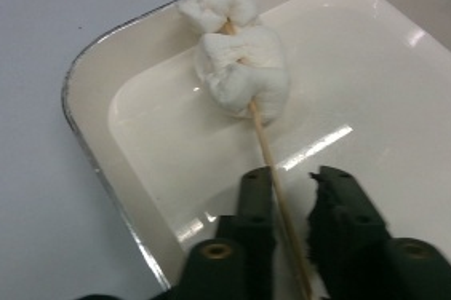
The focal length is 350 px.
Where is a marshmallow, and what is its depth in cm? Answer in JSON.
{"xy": [208, 15], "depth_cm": 12.6}
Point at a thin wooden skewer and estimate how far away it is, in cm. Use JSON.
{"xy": [301, 275], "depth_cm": 10.5}
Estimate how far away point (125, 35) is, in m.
0.129
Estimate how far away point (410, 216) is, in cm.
11.6
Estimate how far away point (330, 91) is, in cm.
13.8
